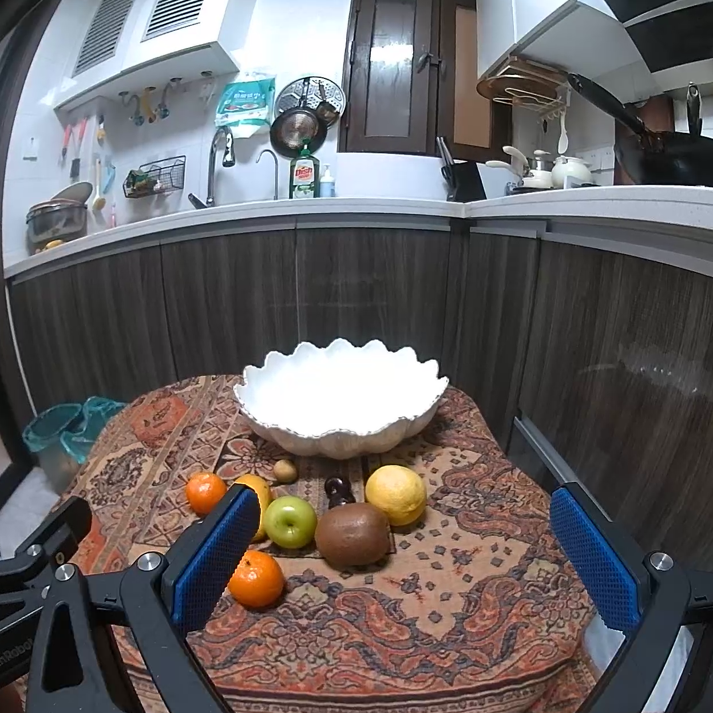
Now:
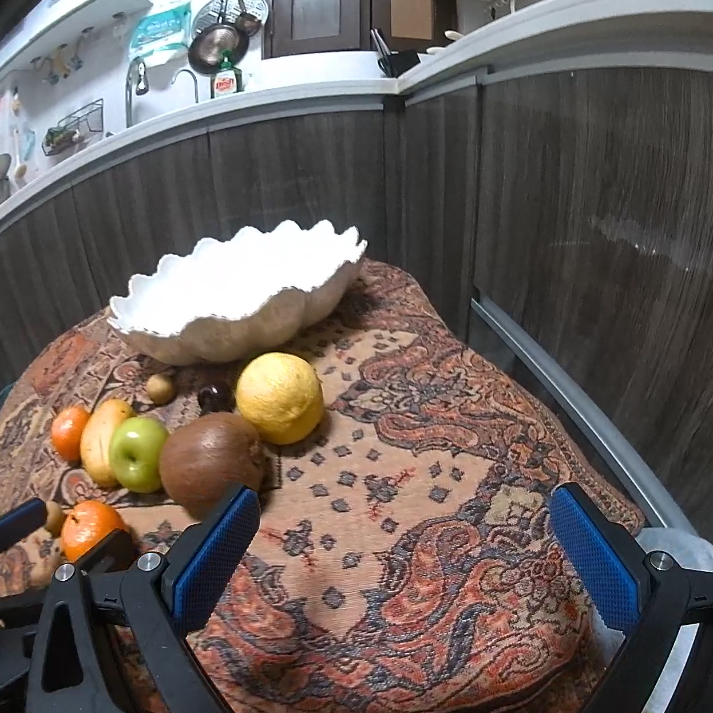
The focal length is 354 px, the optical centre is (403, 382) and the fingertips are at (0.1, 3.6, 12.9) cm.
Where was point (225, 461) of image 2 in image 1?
[375, 535]
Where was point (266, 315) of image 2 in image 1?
[384, 434]
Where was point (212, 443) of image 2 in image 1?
[366, 522]
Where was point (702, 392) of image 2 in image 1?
[678, 497]
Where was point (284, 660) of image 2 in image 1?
[404, 653]
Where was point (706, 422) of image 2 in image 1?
[677, 520]
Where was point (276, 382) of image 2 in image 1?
[403, 487]
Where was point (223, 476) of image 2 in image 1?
[374, 544]
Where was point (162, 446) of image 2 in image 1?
[316, 519]
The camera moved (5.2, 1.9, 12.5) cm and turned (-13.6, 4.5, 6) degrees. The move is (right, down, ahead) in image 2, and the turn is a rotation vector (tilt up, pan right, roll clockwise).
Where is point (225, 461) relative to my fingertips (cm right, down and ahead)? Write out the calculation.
In image 1: (375, 535)
Lens distortion: too large to triangulate
Estimated depth ≈ 15.4 cm
Right of the camera ≈ -8.7 cm
Down from the camera ≈ 3.9 cm
From the fingertips = (right, down, depth) - fingertips = (-8.7, 3.9, 15.4) - (0.1, 3.6, 12.9) = (-8.8, 0.3, 2.5) cm
Would the fingertips close on that exact spot? no
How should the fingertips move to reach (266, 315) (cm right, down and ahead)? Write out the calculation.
In image 1: (384, 434)
Lens distortion: too large to triangulate
Estimated depth ≈ 24.1 cm
Right of the camera ≈ -10.0 cm
Down from the camera ≈ -4.9 cm
From the fingertips = (right, down, depth) - fingertips = (-10.0, -4.9, 24.1) - (0.1, 3.6, 12.9) = (-10.1, -8.5, 11.2) cm
Would the fingertips close on that exact spot? no
